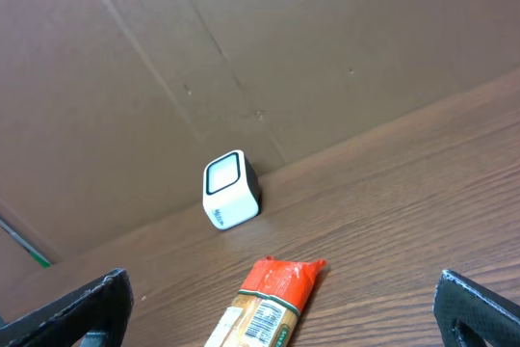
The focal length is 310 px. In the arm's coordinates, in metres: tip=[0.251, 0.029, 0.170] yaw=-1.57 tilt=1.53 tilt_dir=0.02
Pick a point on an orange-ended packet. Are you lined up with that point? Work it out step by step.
Orange-ended packet: pixel (258, 321)
Where the gripper would land if it went straight down: below the picture
Error right in the picture: about -0.108 m
Error up in the picture: about 0.128 m
Picture right, in the arm's axes = (cos(yaw), sin(yaw)) = (cos(-1.57), sin(-1.57)) = (0.001, -1.000)
Picture up, in the arm's axes = (-sin(yaw), cos(yaw)) = (1.000, 0.001)
Move = error right * picture right + error up * picture up = -0.108 * (0.001, -1.000) + 0.128 * (1.000, 0.001) = (0.128, 0.108) m
New position = tip + move = (0.251, 0.029) + (0.128, 0.108) = (0.379, 0.137) m
Distance to move = sqrt(0.128^2 + 0.108^2) = 0.167 m
Lined up (within 0.02 m)? 0.167 >= 0.02, so no
